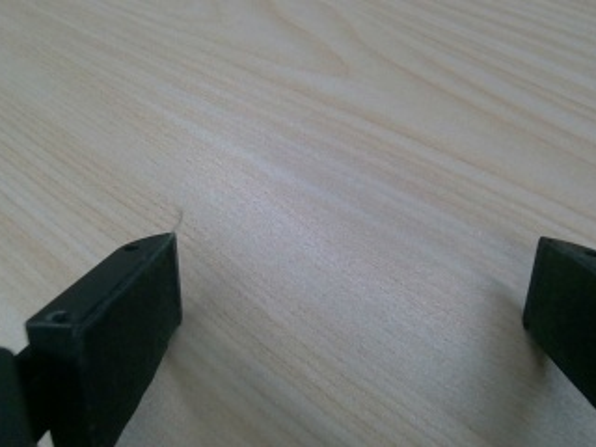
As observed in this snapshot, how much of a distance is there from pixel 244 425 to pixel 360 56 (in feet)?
0.407

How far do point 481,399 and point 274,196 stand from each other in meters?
0.074

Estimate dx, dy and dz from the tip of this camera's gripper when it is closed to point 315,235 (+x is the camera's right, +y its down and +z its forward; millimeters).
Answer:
(-8, -3, 1)

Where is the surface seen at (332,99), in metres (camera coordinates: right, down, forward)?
(0.012, -0.042, 0.136)

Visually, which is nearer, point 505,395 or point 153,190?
point 505,395

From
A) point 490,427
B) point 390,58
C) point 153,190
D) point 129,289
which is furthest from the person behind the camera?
point 390,58

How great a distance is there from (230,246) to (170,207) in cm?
2.2

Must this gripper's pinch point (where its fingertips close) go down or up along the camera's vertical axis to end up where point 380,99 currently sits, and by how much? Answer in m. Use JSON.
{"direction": "up", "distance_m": 0.048}

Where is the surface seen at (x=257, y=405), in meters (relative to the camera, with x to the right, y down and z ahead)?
(-0.009, 0.042, 0.093)

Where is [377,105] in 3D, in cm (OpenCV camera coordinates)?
(2.7, -4.0, 13.4)

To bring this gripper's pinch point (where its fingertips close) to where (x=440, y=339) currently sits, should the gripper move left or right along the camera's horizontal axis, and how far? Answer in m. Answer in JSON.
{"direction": "right", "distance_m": 0.022}

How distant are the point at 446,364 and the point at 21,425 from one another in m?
0.083

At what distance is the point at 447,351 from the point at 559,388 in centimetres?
2.6

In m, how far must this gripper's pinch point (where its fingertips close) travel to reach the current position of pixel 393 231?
0.014

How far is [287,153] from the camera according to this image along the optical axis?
0.126m

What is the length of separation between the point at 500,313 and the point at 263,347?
0.060 meters

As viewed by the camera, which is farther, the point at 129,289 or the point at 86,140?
the point at 86,140

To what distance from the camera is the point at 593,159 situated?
121 millimetres

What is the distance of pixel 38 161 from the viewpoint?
0.128 metres

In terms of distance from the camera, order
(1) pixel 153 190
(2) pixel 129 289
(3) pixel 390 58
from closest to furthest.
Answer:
(2) pixel 129 289
(1) pixel 153 190
(3) pixel 390 58

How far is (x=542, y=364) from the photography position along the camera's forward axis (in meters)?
0.094

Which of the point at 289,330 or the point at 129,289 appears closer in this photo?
the point at 129,289

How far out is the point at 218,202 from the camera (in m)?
0.119

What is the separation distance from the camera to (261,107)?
0.444 feet

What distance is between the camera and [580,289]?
0.234ft

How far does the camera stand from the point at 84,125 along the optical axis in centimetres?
13.4

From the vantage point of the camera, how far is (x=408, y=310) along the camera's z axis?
0.333 feet
